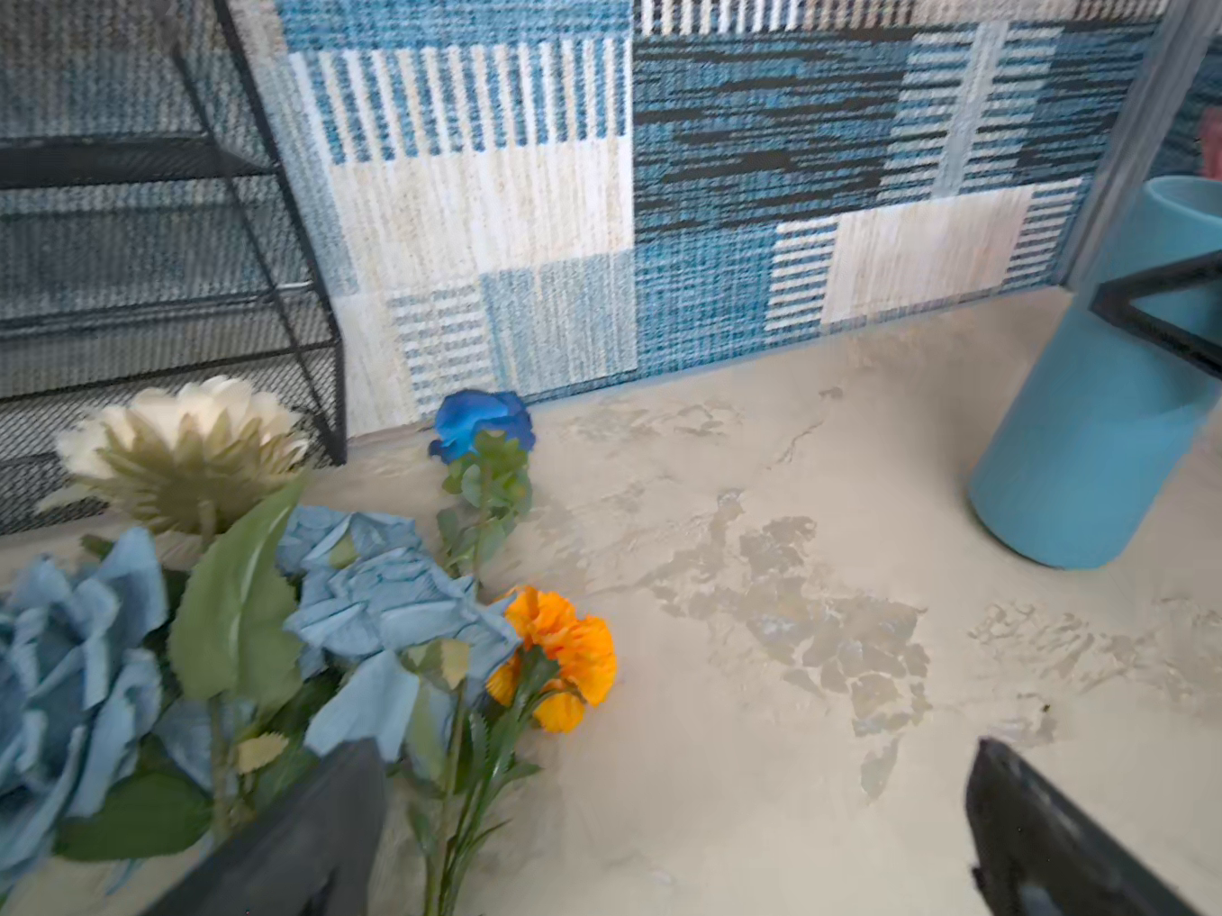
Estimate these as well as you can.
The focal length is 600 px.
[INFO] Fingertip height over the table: 8.7 inches
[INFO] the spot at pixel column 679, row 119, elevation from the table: 7.6 inches
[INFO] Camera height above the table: 12.6 inches
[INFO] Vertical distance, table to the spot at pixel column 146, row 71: 9.5 inches
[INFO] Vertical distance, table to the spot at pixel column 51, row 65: 9.7 inches
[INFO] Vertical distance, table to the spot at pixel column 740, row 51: 9.3 inches
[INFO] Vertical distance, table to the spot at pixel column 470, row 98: 8.5 inches
